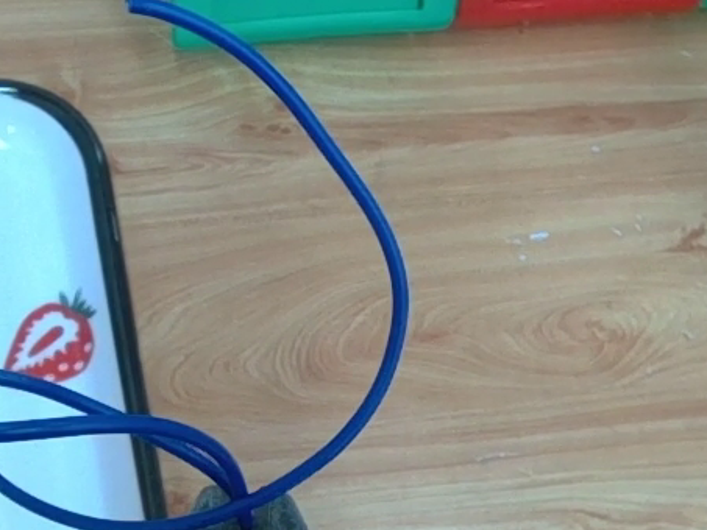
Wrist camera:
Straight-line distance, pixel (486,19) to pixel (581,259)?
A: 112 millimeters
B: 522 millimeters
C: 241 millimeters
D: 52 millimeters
A
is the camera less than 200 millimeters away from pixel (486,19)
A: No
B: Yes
A
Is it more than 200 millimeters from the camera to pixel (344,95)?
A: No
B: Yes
B
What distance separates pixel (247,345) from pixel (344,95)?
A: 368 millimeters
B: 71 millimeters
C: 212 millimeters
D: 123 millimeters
D
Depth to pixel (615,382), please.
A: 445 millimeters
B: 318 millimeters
A
